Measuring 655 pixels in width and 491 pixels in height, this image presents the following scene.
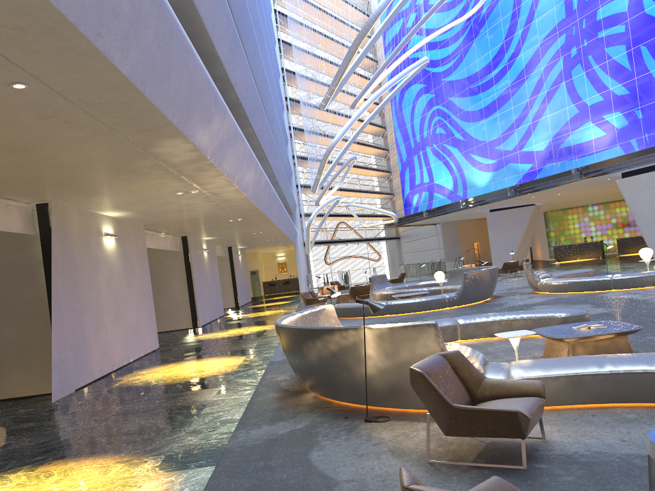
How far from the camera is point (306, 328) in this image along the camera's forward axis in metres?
6.62

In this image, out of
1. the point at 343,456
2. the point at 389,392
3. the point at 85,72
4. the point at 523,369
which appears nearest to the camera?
the point at 85,72

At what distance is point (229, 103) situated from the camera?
1656 cm

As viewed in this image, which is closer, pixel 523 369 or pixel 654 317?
pixel 523 369

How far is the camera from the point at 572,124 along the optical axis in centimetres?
2832

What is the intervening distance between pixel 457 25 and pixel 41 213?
109ft

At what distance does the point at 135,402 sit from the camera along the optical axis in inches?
335

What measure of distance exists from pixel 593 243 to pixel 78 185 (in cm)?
3514

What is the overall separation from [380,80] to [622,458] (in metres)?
26.2

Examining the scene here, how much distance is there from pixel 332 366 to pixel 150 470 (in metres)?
2.20

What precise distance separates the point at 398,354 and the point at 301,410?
5.29 ft

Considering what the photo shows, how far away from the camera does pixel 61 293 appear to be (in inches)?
399

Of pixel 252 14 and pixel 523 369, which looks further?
pixel 252 14

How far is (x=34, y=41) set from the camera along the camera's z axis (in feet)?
12.8

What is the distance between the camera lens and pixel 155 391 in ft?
30.2

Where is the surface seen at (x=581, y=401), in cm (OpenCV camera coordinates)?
(242, 131, 541)

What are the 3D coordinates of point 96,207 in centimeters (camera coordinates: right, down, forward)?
(-472, -118, 1161)

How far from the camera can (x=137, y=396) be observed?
895 cm

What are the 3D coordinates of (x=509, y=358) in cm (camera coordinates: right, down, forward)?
(263, 136, 819)

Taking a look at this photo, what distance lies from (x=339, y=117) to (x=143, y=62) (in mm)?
54705

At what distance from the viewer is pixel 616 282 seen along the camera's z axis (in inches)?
605

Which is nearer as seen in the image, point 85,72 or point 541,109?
point 85,72

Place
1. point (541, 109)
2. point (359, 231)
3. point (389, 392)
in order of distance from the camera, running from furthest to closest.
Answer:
point (359, 231) → point (541, 109) → point (389, 392)
